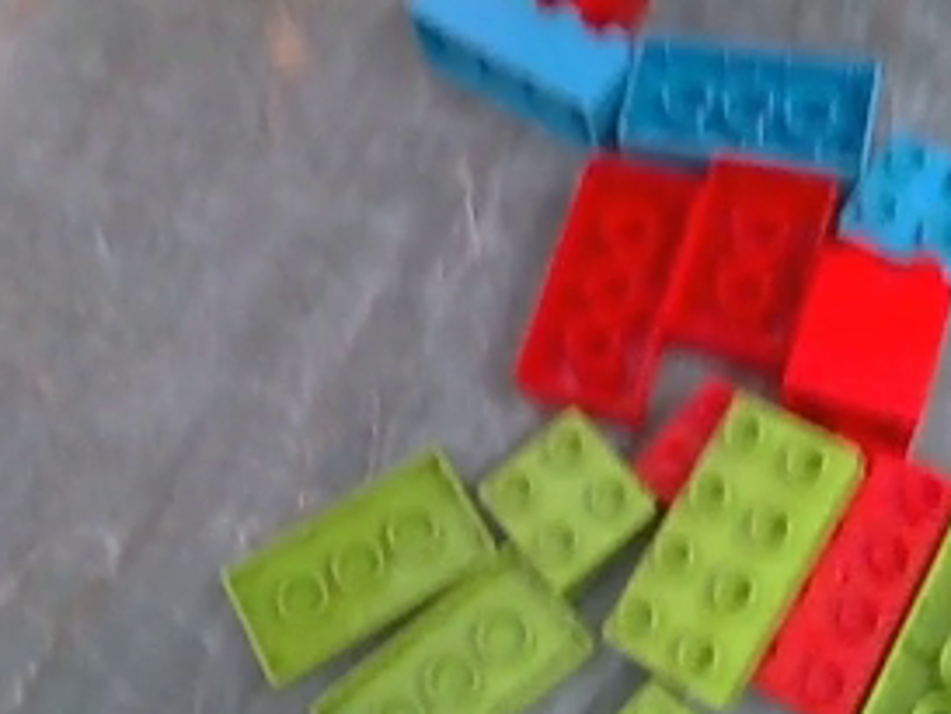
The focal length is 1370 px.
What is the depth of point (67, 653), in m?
0.36
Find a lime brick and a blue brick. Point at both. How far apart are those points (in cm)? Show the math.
Lime brick: at (388, 545), depth ~ 34.4 cm
Blue brick: at (527, 57), depth ~ 36.9 cm
Offset across the image ~ 13.1 cm
Depth offset = 36.9 - 34.4 = 2.5 cm
Distance = sqrt(offset across the image**2 + depth offset**2) = sqrt(13.1**2 + 2.5**2) = 13.3 cm
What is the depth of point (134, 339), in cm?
39.3
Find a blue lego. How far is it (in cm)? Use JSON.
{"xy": [921, 203], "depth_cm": 34.2}
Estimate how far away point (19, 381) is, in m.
0.40
